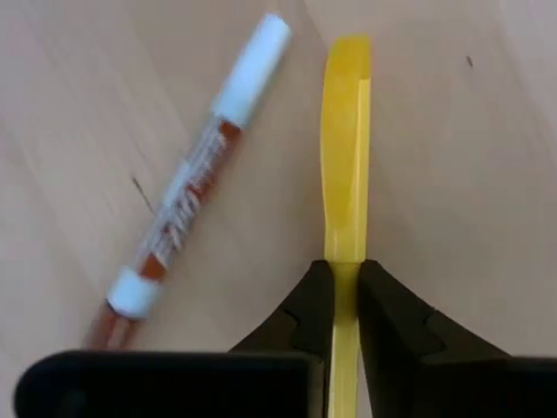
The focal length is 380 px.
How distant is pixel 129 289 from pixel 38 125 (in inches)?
2.18

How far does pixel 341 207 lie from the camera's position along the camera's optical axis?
3.91 inches

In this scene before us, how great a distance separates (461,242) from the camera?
0.354 feet

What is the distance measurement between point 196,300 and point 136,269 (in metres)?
0.019

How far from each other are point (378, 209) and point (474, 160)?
32 millimetres

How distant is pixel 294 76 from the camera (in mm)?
109

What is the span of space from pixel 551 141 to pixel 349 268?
0.235 feet

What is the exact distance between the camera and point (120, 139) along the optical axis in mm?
114

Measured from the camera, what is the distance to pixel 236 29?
0.110 m

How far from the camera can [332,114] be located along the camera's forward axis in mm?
98

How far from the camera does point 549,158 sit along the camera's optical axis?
105 mm

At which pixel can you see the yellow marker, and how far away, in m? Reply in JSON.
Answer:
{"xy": [346, 151], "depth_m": 0.098}

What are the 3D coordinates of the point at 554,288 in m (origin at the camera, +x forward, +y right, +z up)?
(0.106, 0.083, -0.024)

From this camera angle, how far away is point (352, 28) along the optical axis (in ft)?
0.353

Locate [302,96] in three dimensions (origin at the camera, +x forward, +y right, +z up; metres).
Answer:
(0.109, 0.007, 0.033)
